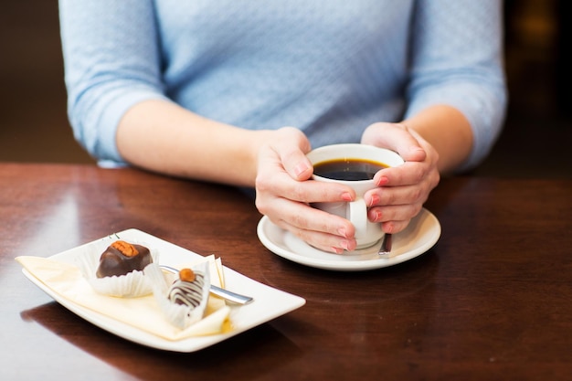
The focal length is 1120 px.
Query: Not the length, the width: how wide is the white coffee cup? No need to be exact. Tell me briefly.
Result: Width-wise, the white coffee cup comes in at 92 mm.
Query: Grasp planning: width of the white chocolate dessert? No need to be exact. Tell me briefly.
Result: The white chocolate dessert has a width of 29 mm.
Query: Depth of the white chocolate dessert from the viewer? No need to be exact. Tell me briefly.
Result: The depth of the white chocolate dessert is 857 mm.
